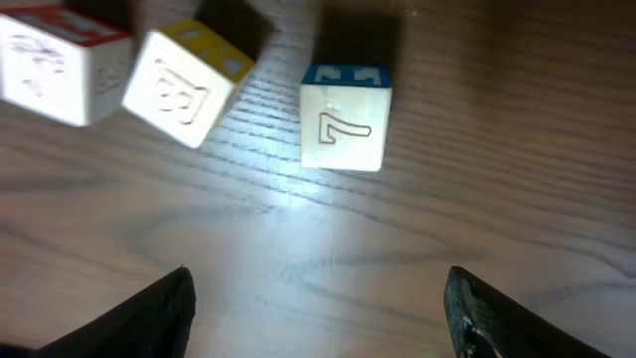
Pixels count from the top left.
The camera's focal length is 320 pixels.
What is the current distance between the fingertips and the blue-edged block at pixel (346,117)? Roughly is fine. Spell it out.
Two inches.
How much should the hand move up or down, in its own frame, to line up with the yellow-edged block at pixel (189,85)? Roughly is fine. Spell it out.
Two inches up.
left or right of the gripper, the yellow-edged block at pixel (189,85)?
Left.
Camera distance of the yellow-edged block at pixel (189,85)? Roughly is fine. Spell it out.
Four inches.
